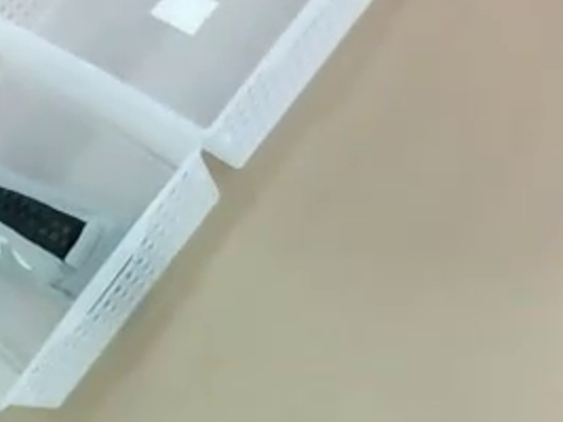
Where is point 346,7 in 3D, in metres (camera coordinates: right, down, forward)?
(0.050, -0.147, 0.544)

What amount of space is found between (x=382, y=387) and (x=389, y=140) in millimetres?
168

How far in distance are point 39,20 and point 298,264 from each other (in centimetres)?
34.5

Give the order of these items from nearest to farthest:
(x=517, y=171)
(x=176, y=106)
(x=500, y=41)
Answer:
(x=517, y=171), (x=500, y=41), (x=176, y=106)

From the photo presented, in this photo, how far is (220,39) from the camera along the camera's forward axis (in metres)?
0.59

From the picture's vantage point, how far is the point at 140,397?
0.49 meters

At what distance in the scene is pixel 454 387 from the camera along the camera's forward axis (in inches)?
17.69

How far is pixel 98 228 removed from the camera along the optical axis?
482mm

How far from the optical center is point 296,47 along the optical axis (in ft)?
1.66

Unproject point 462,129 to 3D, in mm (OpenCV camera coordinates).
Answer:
(124, -57, 514)

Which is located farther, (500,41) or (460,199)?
(500,41)

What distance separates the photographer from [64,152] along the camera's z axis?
1.938 ft

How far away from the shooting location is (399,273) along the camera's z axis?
0.49 m

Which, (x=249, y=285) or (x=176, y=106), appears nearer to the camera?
(x=249, y=285)

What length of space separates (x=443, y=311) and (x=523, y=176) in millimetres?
106

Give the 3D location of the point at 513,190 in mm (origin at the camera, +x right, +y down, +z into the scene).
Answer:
(152, -16, 489)

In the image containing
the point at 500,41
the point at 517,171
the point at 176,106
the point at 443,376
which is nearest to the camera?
the point at 443,376

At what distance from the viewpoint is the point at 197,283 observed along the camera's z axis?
518mm

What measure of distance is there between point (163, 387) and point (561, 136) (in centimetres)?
31.6

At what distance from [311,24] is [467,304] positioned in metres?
0.20

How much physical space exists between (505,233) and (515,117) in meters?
0.08

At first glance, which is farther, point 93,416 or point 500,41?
point 500,41

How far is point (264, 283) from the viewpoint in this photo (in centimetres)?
50.5
